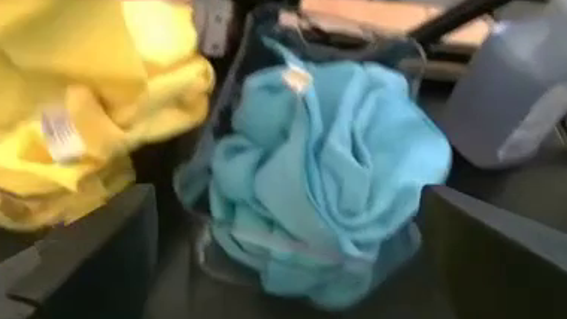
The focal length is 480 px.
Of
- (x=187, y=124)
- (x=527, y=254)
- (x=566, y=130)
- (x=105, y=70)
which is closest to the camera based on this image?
(x=527, y=254)

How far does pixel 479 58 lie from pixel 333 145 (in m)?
0.241

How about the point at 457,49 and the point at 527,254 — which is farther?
the point at 457,49

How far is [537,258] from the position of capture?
0.074 metres

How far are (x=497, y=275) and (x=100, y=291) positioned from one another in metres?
0.065

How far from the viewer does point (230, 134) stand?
0.432 m

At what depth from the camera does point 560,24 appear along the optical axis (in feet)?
1.457

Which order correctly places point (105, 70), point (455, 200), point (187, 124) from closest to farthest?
point (455, 200), point (105, 70), point (187, 124)

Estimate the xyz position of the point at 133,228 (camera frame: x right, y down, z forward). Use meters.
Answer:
(-0.028, 0.013, 0.088)

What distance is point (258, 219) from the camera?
15.14 inches

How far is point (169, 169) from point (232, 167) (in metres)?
0.101

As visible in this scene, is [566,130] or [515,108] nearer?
[515,108]

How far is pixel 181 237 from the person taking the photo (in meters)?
0.426

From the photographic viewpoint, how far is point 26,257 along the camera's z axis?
0.230 feet

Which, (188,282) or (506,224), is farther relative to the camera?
(188,282)

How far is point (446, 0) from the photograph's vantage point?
7.442 feet

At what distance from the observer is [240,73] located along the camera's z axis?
0.471 meters

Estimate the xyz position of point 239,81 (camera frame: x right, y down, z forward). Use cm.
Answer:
(-4.4, -7.7, 47.1)

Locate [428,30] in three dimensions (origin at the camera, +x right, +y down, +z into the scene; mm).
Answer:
(159, -143, 537)

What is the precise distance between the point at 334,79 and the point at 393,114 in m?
0.054

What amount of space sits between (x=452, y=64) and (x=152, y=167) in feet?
1.264

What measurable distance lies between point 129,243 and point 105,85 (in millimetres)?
247

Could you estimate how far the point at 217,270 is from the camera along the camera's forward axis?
411 mm
